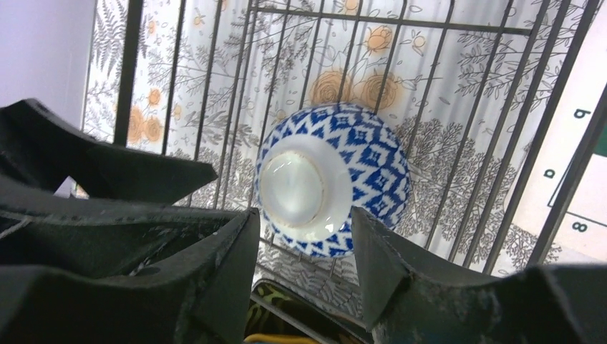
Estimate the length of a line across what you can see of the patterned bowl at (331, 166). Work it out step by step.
True size ≈ 10.3 cm
Edges: (264, 219), (396, 138)
Apparent size = √((396 − 264)² + (219 − 138)²) = 155 px
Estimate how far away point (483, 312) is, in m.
0.044
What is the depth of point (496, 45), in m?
0.198
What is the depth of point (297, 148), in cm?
18.8
